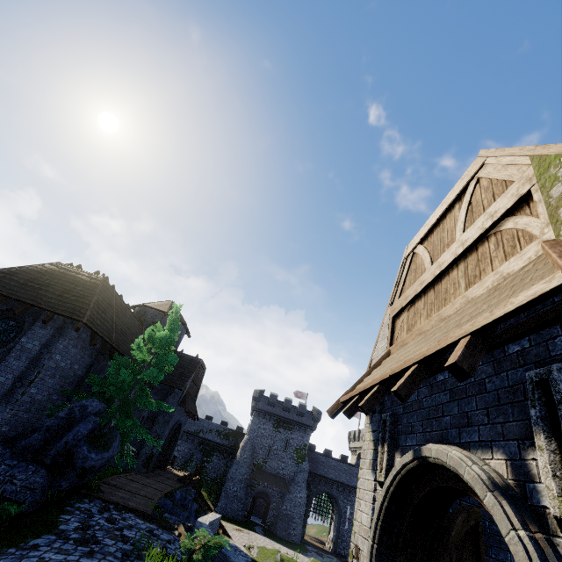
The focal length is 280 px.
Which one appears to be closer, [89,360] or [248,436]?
[89,360]

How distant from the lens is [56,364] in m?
12.8

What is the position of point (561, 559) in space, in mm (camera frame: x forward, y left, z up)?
(2223, -2219, -2205)

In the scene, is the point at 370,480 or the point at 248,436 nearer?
the point at 370,480

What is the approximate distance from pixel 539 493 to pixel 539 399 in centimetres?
82

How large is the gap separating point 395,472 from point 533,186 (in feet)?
15.3

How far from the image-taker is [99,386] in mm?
13203

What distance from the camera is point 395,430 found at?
5.43 metres

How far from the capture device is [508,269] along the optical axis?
3.74 metres

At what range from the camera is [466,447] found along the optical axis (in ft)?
11.7

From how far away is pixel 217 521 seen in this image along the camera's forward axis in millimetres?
12172

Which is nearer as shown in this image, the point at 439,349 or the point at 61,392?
the point at 439,349

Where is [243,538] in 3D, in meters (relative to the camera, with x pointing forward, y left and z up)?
(29.69, 3.94, -27.23)

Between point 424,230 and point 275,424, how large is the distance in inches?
1813

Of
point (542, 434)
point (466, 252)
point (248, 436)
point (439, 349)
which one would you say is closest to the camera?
point (542, 434)

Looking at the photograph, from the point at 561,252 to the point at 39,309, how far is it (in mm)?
17965

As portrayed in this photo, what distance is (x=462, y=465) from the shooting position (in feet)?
10.5

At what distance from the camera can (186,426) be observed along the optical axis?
46.4 m

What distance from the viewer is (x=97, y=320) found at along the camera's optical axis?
14297 mm

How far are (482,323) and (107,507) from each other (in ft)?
45.8

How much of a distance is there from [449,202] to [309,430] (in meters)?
47.5

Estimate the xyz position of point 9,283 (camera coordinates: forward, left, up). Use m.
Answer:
(13.90, 13.44, -0.11)

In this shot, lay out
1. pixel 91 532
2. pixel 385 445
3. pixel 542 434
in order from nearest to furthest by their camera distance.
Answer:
1. pixel 542 434
2. pixel 385 445
3. pixel 91 532
